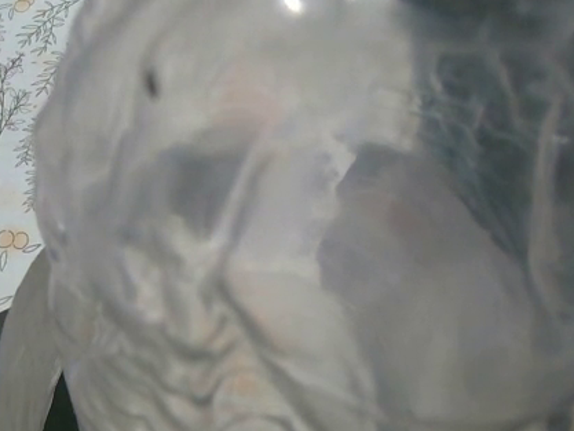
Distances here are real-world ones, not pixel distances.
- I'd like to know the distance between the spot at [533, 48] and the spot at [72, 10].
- Roughly 26.4 cm.
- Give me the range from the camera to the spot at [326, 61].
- Roughly 26.4 cm.
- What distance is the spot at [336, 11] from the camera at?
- Roughly 27.8 cm.
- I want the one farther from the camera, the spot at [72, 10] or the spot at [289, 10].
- The spot at [72, 10].
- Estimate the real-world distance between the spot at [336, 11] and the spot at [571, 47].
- Roughly 12.1 cm.
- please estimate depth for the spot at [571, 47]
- Roughly 28.1 cm.
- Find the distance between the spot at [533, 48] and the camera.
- Roughly 27.8 cm.
